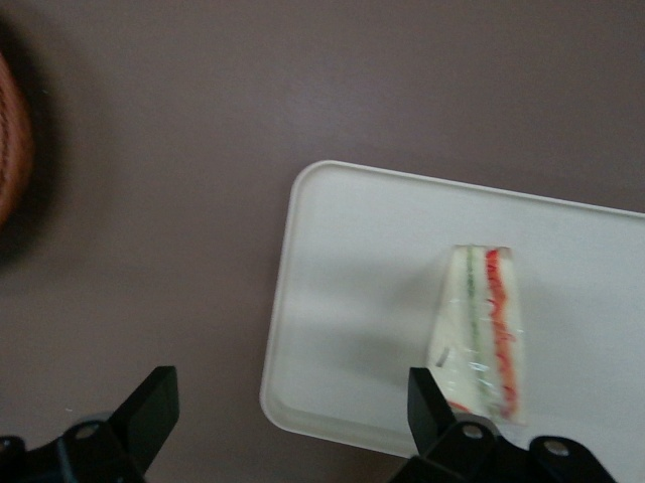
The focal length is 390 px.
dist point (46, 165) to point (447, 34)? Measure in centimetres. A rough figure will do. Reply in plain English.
Straight line: 40 cm.
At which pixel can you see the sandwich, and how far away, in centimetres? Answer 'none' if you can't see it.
(479, 328), 33 cm
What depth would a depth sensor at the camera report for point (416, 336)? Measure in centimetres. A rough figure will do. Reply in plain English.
37 cm or so.
